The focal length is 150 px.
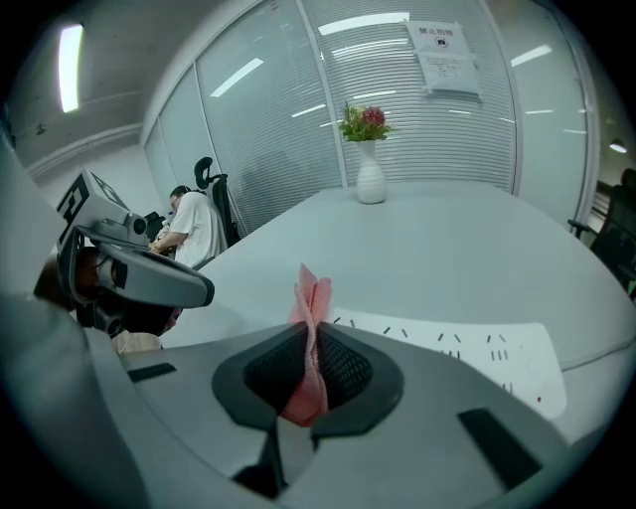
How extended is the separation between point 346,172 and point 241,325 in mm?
966

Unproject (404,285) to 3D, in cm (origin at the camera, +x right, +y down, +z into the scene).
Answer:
(11.3, 4.5, 16.8)

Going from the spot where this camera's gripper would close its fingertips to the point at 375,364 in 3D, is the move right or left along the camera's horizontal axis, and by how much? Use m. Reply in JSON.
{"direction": "right", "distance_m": 0.033}

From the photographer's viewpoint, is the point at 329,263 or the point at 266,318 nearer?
the point at 266,318

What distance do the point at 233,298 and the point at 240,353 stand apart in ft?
0.59

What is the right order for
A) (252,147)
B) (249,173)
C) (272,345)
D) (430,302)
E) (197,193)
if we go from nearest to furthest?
(272,345) → (430,302) → (197,193) → (252,147) → (249,173)

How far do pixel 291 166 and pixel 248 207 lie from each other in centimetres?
64.2

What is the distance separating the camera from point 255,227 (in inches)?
58.71

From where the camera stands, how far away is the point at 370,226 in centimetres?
33.6

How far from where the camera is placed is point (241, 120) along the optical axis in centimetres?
92.3

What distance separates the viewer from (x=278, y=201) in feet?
3.98

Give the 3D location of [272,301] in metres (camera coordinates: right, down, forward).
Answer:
(-0.056, 0.071, 0.194)

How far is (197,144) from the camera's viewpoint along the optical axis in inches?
46.50

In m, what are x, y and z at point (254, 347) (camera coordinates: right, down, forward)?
(-0.031, 0.051, 0.068)

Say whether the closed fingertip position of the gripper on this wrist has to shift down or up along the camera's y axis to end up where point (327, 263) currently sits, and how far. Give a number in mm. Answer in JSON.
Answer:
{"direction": "up", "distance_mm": 29}

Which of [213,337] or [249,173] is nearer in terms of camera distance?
[213,337]

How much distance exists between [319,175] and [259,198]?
613mm

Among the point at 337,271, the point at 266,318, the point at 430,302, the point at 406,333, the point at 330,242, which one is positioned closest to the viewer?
the point at 406,333

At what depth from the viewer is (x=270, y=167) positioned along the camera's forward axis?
107.4cm

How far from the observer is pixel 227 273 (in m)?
0.28

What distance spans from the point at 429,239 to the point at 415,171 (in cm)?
72.9

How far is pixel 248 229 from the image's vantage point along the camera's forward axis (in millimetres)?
1556

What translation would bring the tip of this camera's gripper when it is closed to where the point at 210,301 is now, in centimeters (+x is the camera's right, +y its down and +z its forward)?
(-8.6, -0.7, 0.8)

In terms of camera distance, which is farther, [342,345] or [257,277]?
[257,277]

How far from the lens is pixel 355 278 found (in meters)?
0.20

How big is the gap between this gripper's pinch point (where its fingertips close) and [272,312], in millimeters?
87

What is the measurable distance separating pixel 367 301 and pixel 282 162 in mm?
1151
